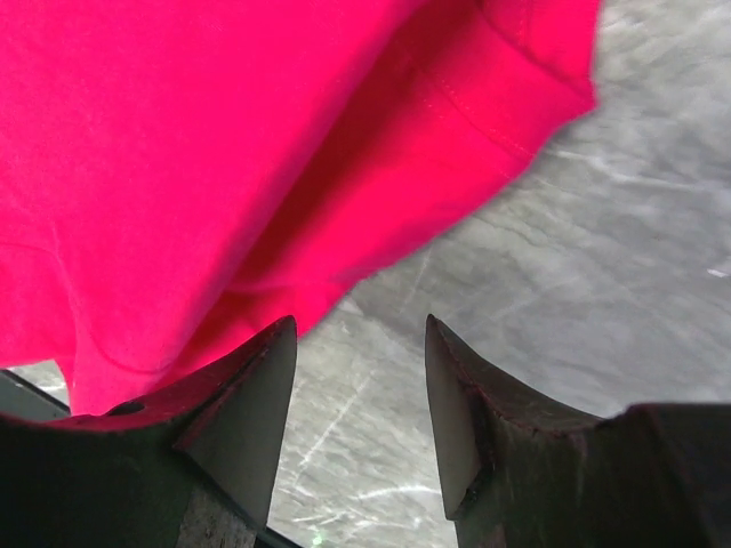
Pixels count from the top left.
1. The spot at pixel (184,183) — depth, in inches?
About 5.3 in
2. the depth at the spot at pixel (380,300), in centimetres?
About 16.7 cm
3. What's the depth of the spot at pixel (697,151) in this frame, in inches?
About 4.5 in
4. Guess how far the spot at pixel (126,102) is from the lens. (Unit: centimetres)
About 14.3 cm
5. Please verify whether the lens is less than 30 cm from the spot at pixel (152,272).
Yes
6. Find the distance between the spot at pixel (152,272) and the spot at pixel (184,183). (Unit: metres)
About 0.032 m
